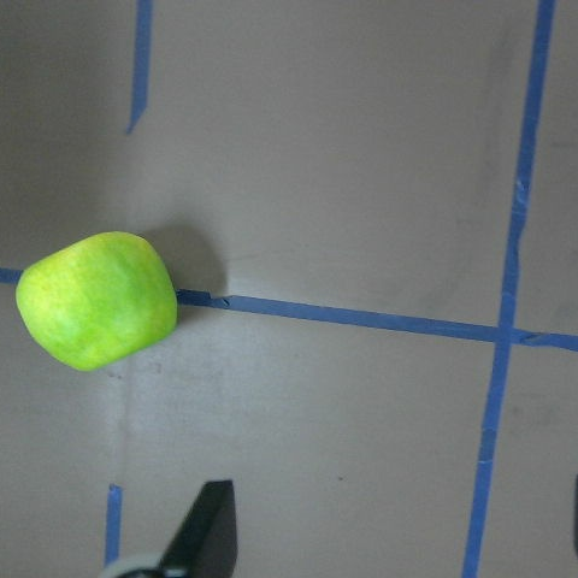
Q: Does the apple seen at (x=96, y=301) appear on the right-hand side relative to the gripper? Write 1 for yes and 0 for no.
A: 0
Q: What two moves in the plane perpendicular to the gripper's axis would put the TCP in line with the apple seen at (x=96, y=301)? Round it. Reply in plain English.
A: To center the apple seen at (x=96, y=301) on the tool axis, the gripper moves 16 cm to the left and 4 cm up.
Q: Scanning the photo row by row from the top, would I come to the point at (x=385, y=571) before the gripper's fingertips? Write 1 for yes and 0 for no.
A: 0.
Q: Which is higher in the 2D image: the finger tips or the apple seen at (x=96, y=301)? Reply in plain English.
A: In the 2D image, the apple seen at (x=96, y=301) appears higher than the finger tips.
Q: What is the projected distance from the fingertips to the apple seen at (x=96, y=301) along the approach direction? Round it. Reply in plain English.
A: The axial distance from the jaws to the apple seen at (x=96, y=301) is 15 cm.
